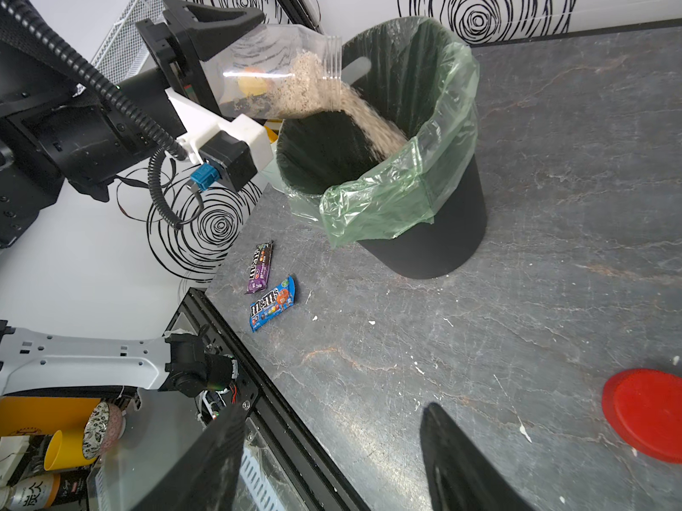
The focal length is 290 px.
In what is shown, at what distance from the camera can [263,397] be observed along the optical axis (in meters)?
0.53

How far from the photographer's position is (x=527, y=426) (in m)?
0.32

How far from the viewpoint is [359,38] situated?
31.6 cm

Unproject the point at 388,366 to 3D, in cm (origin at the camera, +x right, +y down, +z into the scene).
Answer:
(6.9, 15.2, 42.1)

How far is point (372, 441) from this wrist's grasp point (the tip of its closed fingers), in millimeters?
359

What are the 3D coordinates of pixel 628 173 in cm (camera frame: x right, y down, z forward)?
(34.3, -9.1, 35.1)

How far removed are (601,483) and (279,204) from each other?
670 millimetres

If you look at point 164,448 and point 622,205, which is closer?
point 622,205

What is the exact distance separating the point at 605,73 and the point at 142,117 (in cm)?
56.4

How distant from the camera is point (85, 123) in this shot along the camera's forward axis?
21.3 centimetres

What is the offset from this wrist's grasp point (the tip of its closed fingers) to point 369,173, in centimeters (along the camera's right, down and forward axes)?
(2.6, -11.3, 14.0)

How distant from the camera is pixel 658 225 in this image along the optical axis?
32.0 centimetres

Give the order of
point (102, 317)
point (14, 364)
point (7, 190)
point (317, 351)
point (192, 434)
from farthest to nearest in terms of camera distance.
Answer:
point (102, 317) → point (192, 434) → point (317, 351) → point (14, 364) → point (7, 190)

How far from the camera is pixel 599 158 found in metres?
0.37

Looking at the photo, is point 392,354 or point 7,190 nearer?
point 7,190

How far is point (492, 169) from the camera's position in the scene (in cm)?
44.3

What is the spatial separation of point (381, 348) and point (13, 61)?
0.45 metres

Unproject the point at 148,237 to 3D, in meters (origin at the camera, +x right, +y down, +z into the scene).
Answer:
(-0.468, -0.041, 0.682)

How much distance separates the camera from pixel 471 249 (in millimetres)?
403

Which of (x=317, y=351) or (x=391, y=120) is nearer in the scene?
(x=391, y=120)

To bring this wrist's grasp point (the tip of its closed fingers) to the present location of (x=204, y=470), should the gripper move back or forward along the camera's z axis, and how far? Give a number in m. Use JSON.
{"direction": "back", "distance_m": 0.030}

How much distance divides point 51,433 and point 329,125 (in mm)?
1046

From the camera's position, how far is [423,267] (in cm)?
39.5

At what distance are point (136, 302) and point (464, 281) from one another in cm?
75.8

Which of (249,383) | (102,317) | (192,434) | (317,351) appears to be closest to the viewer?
(317,351)

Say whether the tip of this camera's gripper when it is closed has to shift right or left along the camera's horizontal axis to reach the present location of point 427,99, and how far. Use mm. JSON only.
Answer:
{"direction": "right", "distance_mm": 95}

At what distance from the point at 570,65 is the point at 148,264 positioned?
910 mm
